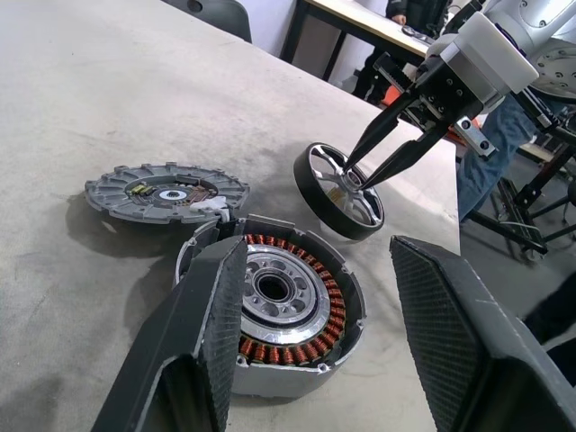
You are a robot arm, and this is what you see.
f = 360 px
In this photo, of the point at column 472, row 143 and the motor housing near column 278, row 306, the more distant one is the point at column 472, row 143.
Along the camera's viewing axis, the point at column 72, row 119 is 25.0 cm out.
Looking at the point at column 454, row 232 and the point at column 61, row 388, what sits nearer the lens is the point at column 61, row 388.
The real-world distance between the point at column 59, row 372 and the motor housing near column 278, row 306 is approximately 8.6 cm.
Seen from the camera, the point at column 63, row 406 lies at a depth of 11.7 cm.
